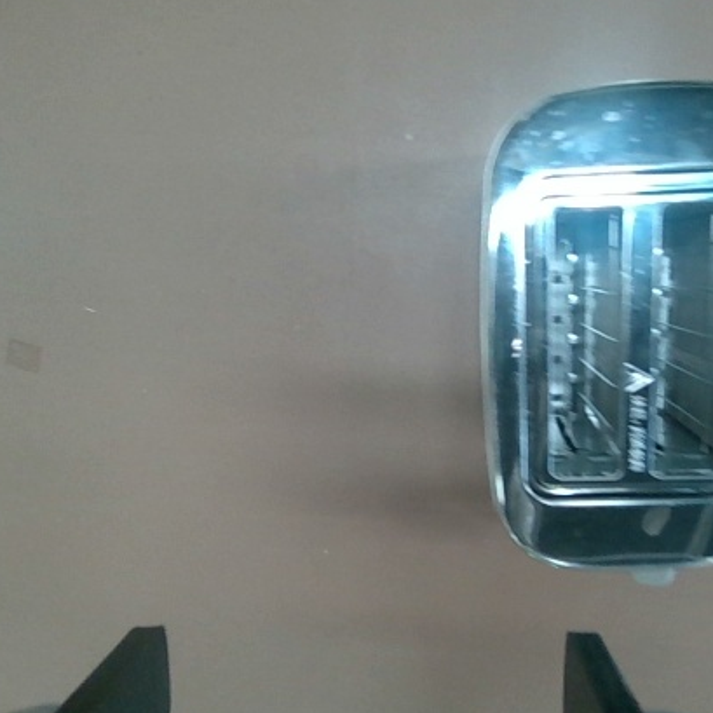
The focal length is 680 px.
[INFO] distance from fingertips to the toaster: 240mm
